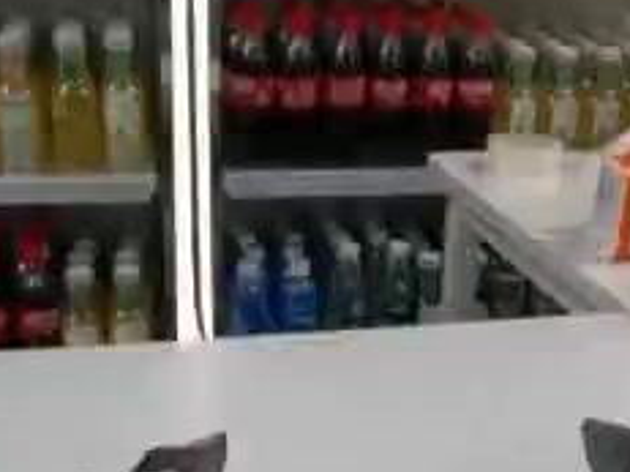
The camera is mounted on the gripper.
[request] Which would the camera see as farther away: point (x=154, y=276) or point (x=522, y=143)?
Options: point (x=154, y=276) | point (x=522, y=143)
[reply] point (x=154, y=276)
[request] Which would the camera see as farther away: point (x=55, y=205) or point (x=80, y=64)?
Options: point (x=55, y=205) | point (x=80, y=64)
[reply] point (x=55, y=205)
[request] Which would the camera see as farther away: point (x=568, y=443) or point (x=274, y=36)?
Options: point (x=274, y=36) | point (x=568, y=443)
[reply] point (x=274, y=36)
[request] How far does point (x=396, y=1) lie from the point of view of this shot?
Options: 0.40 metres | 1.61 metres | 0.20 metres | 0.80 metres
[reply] 1.61 metres
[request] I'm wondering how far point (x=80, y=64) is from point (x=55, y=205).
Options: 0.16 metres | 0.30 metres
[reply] 0.30 metres
